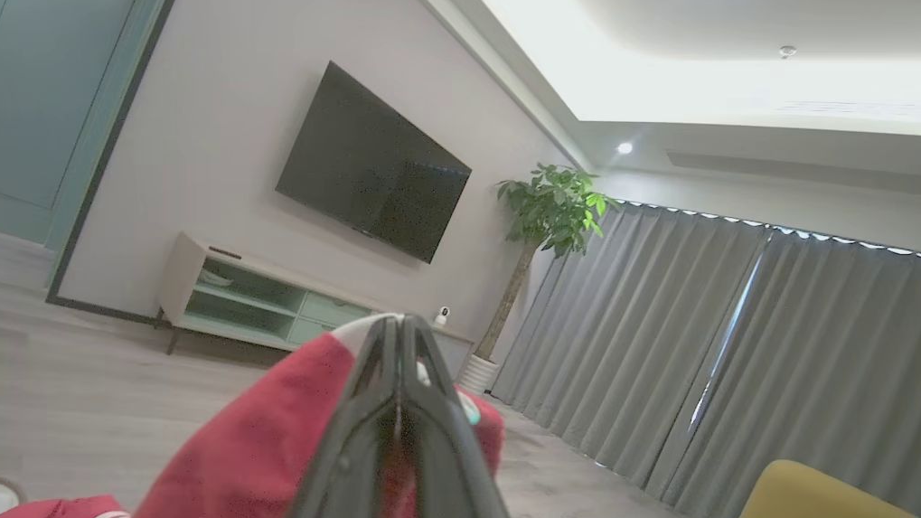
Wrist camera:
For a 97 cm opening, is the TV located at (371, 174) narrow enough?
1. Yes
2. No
1
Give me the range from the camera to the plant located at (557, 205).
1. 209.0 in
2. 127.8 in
2
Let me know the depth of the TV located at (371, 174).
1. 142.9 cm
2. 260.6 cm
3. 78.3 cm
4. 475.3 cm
2
